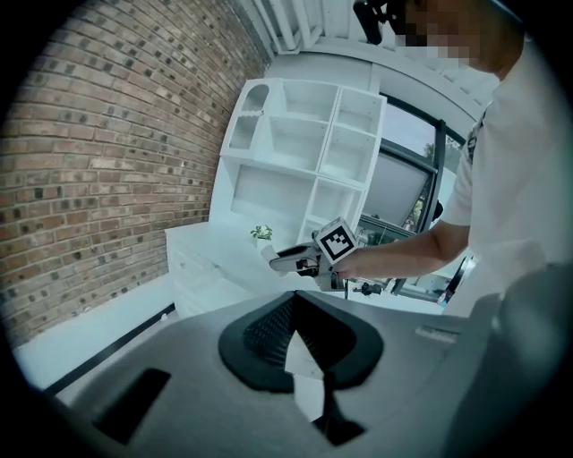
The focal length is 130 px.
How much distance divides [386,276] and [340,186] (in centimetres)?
62.0

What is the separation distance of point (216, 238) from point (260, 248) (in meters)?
0.277

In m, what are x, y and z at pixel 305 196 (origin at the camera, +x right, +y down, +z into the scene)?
(0.130, -0.238, 1.033)

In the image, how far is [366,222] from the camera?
1.280 meters

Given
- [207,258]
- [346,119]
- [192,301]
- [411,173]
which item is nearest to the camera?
[192,301]

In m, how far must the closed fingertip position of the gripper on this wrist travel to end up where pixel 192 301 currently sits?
0.473

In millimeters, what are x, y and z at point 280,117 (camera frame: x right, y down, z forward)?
(-54, -708, 735)

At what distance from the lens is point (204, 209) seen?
1.043 metres

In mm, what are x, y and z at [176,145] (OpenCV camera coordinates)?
(-685, -499, 611)

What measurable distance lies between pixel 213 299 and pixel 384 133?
1997mm

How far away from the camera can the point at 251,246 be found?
2.610 ft

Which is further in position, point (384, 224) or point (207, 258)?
point (384, 224)

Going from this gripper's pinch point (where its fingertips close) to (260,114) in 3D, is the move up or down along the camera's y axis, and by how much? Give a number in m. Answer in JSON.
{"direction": "up", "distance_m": 0.796}

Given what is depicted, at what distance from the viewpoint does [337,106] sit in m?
0.648

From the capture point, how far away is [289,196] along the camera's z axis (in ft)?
3.490

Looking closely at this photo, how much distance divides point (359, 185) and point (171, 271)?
1.255m

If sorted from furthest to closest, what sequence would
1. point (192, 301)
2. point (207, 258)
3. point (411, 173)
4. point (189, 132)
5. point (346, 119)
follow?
point (411, 173) > point (346, 119) > point (189, 132) > point (207, 258) > point (192, 301)

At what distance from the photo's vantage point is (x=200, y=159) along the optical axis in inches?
32.74

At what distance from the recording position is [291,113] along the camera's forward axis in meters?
0.909

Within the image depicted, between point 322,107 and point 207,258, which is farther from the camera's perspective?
point 322,107

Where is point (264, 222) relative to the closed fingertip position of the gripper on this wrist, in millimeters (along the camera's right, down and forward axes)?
(-217, -92, 1034)

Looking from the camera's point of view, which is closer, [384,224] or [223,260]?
[223,260]

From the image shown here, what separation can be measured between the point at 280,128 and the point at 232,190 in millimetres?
643

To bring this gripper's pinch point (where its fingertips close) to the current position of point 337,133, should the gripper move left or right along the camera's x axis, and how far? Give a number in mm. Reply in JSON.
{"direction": "right", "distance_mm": 299}

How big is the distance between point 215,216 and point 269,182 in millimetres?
520

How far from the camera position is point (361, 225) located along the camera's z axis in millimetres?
1309

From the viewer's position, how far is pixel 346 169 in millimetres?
891
